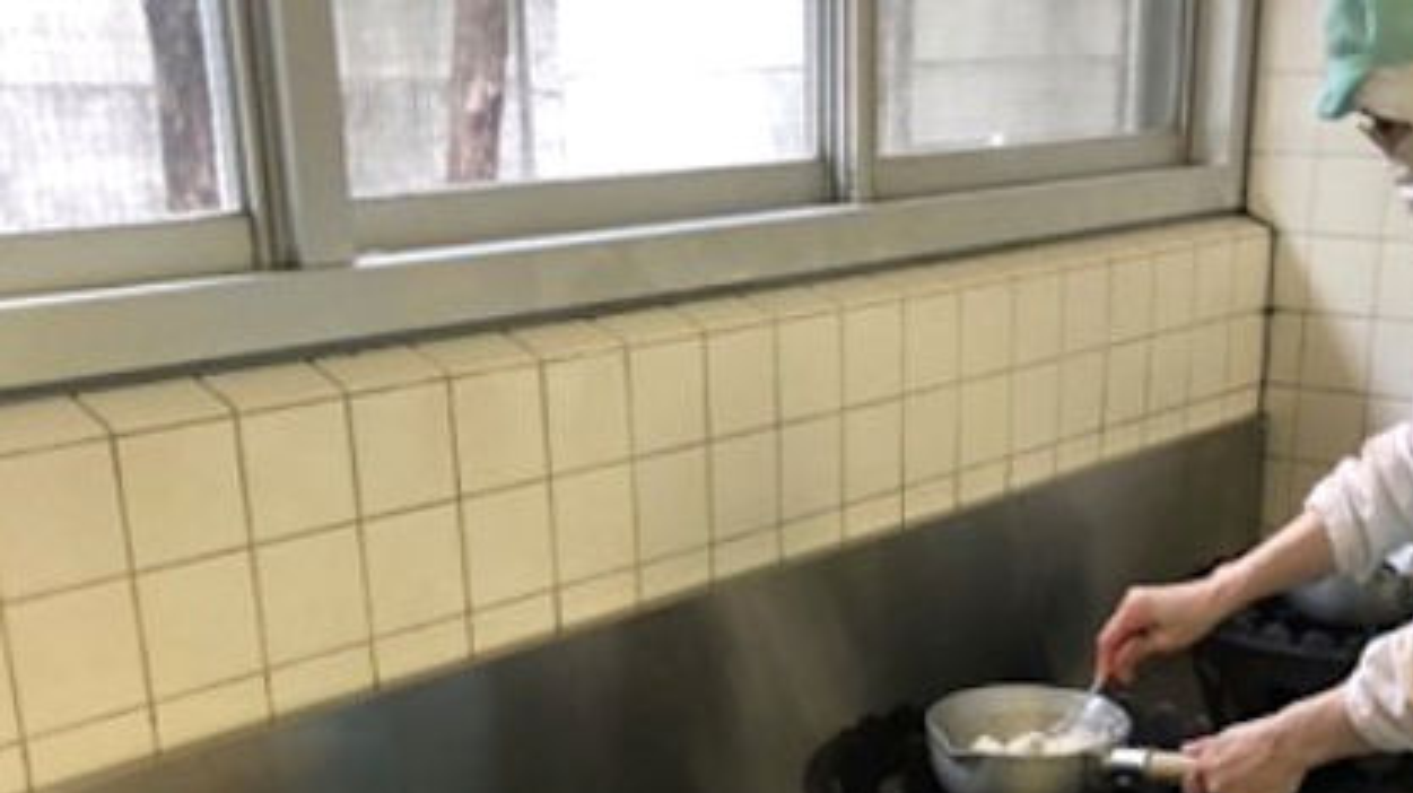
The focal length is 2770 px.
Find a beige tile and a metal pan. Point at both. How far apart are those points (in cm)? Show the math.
Beige tile: at (181, 493), depth ≈ 221.8 cm
Metal pan: at (1035, 767), depth ≈ 253.6 cm
Difference in the image plane ≈ 74.5 cm
Depth difference = 253.6 − 221.8 = 31.8 cm
Total distance = √(difference in the image plane² + depth difference²) = √(74.5² + 31.8²) = 81.0 cm
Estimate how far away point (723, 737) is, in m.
2.685
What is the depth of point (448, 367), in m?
2.383
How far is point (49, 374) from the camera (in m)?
2.147
